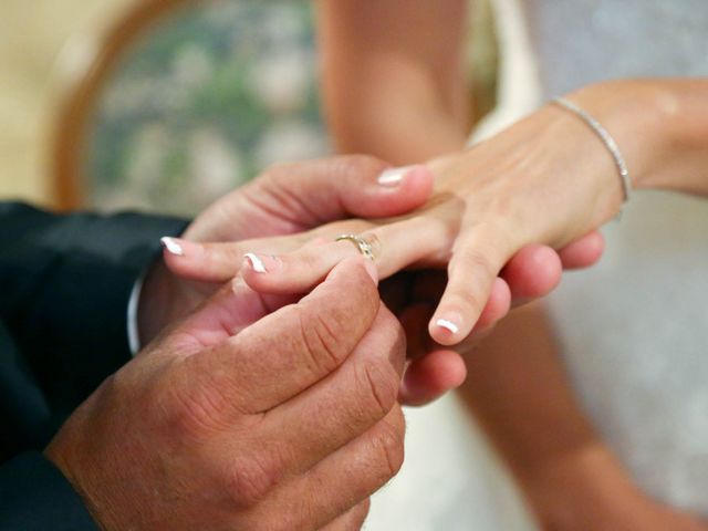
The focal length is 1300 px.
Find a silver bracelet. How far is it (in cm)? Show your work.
Position in the image: (604, 139)
Endpoints: (562, 97), (631, 193)
Apparent size = √((631 − 562)² + (193 − 97)²) = 118 px
Real size ≈ 5.3 cm
Depth = focal length × real size / apparent size = 1300 × 5.3 / 118 = 58.4 cm
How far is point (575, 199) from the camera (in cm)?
58.0
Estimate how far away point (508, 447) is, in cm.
69.0
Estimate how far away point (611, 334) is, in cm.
68.5
